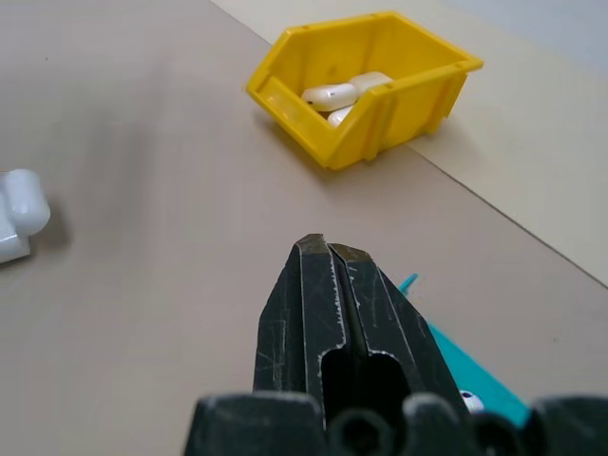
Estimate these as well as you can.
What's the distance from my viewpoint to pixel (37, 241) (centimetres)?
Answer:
23.1 centimeters.
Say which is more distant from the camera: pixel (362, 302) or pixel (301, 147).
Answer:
Pixel (301, 147).
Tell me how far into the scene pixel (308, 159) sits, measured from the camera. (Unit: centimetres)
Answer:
31.2 centimeters.
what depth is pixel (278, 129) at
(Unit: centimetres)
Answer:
33.6 centimeters.
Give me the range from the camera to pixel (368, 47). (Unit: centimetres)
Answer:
36.5 centimeters.
